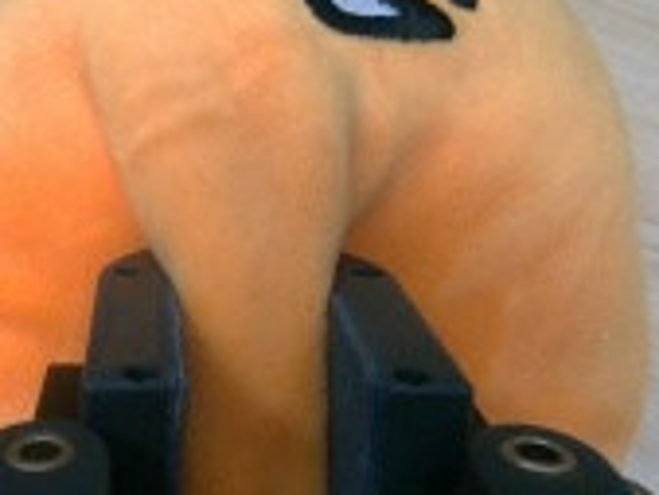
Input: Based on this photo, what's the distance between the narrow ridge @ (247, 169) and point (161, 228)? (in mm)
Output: ~12mm.
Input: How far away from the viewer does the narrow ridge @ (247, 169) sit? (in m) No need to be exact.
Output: ~0.10m.
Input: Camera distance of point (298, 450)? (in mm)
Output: ~95mm.
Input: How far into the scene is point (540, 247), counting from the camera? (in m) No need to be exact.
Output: ~0.14m.
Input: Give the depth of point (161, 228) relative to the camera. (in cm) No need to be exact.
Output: ~10cm.
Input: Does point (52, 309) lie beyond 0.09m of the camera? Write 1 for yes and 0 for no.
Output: 1
